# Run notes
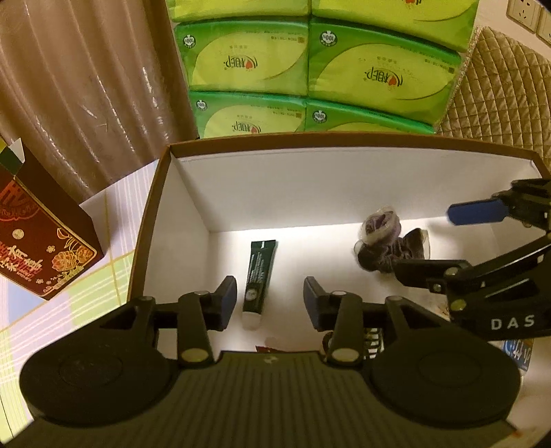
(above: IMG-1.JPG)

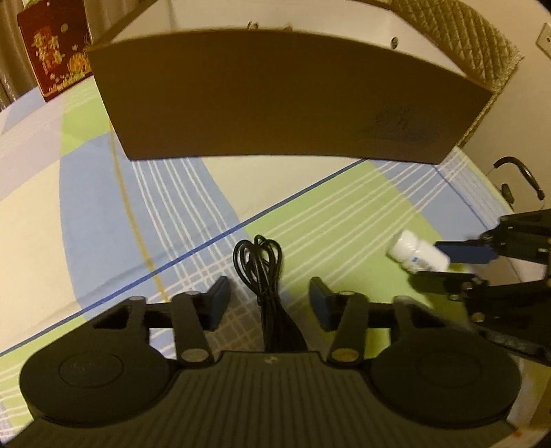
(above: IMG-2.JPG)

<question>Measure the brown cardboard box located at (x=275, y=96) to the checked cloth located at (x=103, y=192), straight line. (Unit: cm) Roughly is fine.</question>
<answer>Roughly 17 cm.</answer>
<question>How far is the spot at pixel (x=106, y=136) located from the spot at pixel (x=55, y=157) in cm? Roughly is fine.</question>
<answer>Roughly 7 cm.</answer>
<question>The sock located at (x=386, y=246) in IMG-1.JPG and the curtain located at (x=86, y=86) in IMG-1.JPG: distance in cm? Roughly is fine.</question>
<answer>Roughly 114 cm.</answer>
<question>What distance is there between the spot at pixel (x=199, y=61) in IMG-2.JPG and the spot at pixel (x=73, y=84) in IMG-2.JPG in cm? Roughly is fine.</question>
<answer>Roughly 32 cm.</answer>
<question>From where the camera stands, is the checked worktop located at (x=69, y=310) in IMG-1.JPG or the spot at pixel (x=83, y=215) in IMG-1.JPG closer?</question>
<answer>The checked worktop located at (x=69, y=310) in IMG-1.JPG.</answer>
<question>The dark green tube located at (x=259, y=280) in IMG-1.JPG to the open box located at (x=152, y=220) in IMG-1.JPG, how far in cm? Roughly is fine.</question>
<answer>Roughly 11 cm.</answer>
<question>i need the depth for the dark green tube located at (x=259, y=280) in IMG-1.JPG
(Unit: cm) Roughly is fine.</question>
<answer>Roughly 21 cm.</answer>
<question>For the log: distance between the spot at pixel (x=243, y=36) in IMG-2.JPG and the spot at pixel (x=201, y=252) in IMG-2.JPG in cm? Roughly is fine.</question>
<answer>Roughly 15 cm.</answer>
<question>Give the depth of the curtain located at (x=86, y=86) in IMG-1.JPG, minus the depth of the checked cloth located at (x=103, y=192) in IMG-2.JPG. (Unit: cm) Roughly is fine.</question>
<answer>54 cm.</answer>
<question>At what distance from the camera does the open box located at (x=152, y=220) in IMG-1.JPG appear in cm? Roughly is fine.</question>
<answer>Roughly 13 cm.</answer>
